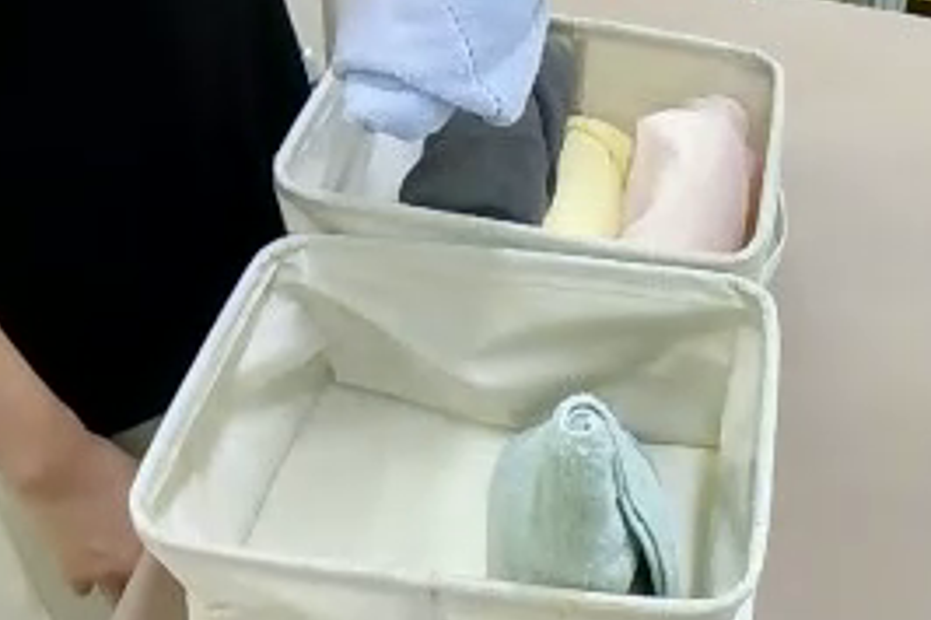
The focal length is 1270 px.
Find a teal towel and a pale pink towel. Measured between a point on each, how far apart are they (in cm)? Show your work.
Teal towel: pixel (575, 509), depth ≈ 51.7 cm
Pale pink towel: pixel (694, 169), depth ≈ 77.2 cm
Offset in the image plane ≈ 18.7 cm
Depth offset = 77.2 - 51.7 = 25.5 cm
Total distance = sqrt(offset in the image plane^2 + depth offset^2) = sqrt(18.7^2 + 25.5^2) = 31.6 cm
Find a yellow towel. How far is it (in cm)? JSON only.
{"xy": [593, 169], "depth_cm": 81.1}
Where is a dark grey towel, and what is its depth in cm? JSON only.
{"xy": [484, 169], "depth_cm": 71.9}
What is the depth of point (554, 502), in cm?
51.8
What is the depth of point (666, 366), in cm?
70.1
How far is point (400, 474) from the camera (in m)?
0.71
